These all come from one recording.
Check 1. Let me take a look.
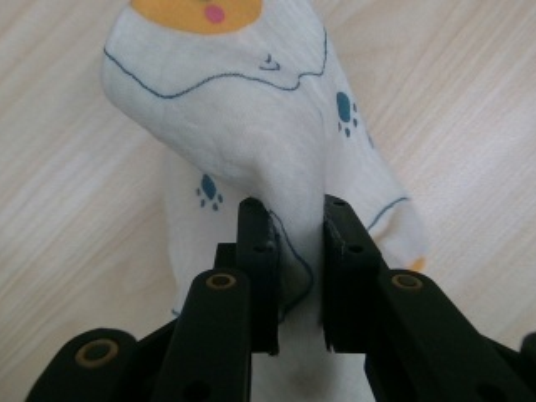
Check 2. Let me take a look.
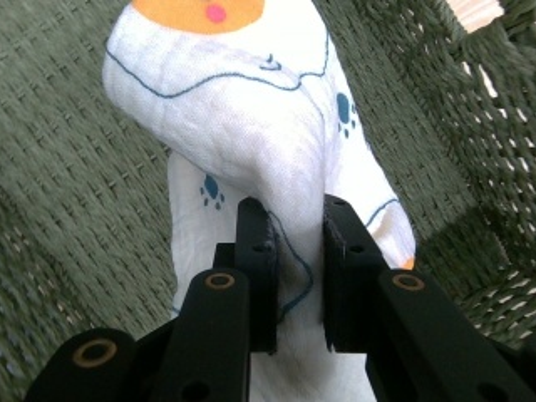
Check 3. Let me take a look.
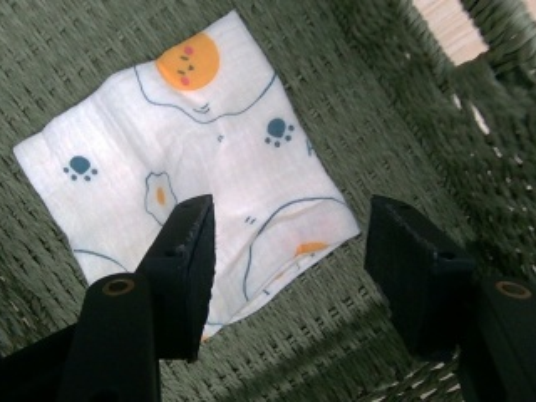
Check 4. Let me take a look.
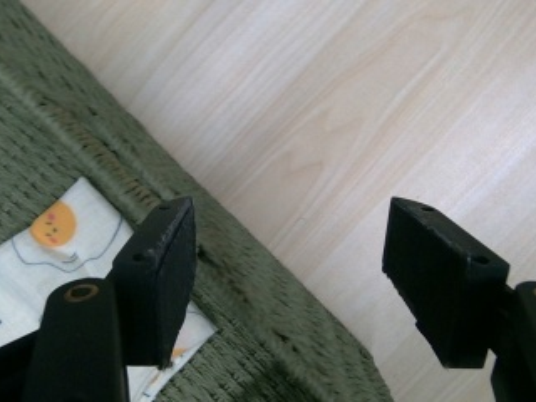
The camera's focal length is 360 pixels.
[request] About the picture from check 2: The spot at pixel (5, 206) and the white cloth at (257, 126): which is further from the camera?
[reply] The spot at pixel (5, 206).
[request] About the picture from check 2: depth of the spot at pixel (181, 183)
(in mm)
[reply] 154 mm.
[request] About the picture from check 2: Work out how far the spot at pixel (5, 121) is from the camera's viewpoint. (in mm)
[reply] 221 mm.
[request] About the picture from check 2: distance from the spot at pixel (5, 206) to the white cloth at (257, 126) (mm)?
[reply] 210 mm.
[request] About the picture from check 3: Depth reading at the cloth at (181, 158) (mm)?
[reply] 193 mm.
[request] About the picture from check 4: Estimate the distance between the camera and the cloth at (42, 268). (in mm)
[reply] 244 mm.
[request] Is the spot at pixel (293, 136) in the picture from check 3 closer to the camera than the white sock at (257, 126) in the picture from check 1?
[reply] No.
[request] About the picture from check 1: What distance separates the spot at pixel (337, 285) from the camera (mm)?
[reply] 80 mm.
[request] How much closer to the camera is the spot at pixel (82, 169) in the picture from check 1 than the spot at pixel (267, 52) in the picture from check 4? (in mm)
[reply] 91 mm.
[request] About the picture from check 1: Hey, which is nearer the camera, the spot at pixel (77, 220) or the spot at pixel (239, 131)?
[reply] The spot at pixel (239, 131).
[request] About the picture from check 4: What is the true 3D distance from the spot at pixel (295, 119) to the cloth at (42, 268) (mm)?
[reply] 202 mm.
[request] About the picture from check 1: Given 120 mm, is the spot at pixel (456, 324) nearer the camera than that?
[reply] Yes.
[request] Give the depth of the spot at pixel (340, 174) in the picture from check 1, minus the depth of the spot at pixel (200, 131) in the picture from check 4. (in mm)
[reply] -113 mm.
